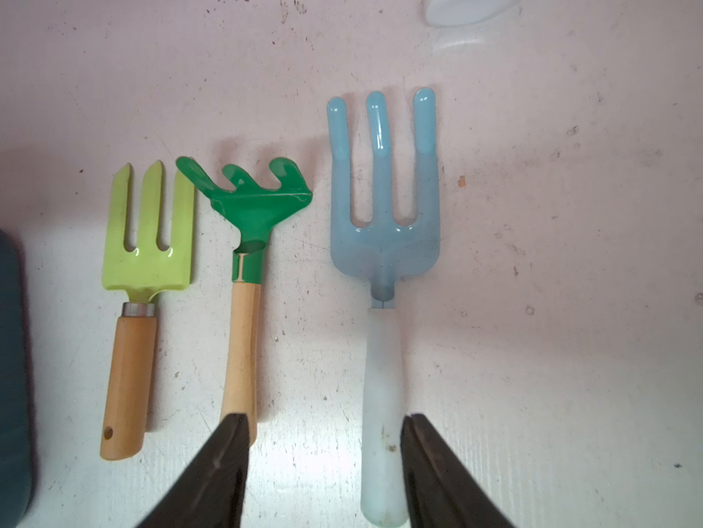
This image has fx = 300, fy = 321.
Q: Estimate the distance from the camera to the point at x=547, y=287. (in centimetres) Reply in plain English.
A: The camera sees the point at x=547, y=287 at a depth of 17.1 centimeters.
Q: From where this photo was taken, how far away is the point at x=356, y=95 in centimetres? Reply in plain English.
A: The camera is separated from the point at x=356, y=95 by 19.6 centimeters.
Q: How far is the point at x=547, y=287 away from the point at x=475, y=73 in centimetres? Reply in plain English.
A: The estimated distance from the point at x=475, y=73 to the point at x=547, y=287 is 12.7 centimeters.
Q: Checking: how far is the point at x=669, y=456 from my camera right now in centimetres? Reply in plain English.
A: In this image, the depth of the point at x=669, y=456 is roughly 15.8 centimeters.
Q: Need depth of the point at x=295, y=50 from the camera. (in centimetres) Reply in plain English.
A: The distance between the lens and the point at x=295, y=50 is 20.5 centimeters.
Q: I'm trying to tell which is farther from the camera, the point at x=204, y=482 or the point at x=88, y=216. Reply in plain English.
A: Between the point at x=204, y=482 and the point at x=88, y=216, the one lying at greater depth is the point at x=88, y=216.
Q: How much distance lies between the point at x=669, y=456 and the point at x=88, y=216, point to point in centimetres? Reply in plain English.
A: Between the point at x=669, y=456 and the point at x=88, y=216, the distance is 38.5 centimeters.
